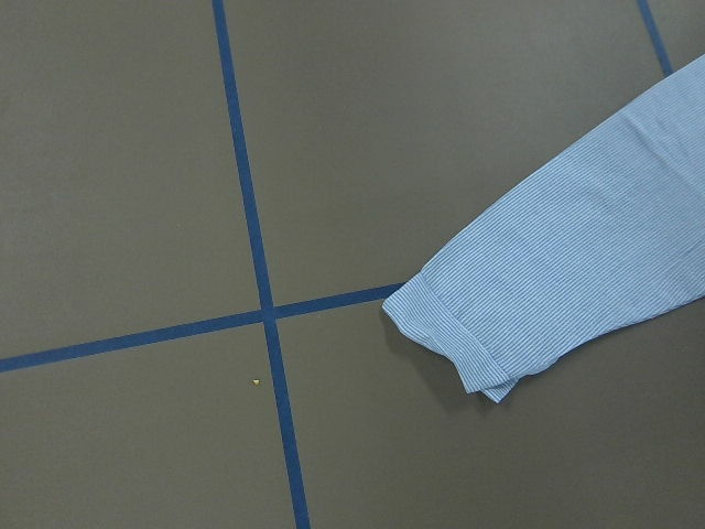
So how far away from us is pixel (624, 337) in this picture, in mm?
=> 419 mm
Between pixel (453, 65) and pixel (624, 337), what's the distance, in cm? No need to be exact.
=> 28 cm
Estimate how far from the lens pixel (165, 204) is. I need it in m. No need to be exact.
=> 0.43 m
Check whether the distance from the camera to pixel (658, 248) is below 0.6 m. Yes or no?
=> yes
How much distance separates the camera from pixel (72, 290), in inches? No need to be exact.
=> 16 in
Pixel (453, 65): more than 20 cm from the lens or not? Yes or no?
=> yes
